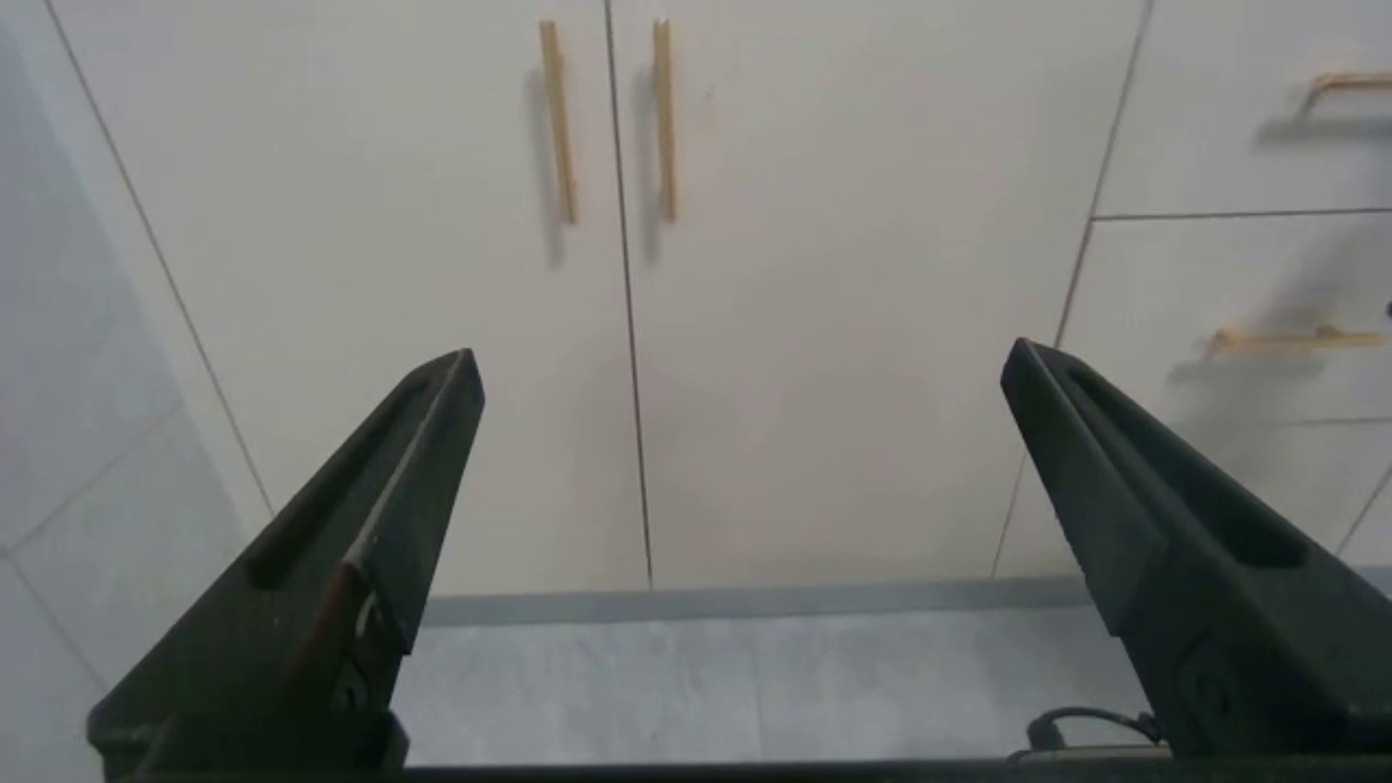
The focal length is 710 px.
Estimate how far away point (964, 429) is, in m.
0.705
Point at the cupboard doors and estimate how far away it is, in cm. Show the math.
Pixel: (610, 262)
Edge pixels: (183, 307), (624, 275)
Size in pixels = sqrt((624 - 183)**2 + (307 - 275)**2) = 442 px
True size ~ 39.0 cm
Distance from the camera = focal length * true size / size in pixels = 710 * 39.0 / 442 = 62.6 cm
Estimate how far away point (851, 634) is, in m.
0.886
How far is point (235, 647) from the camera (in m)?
0.069
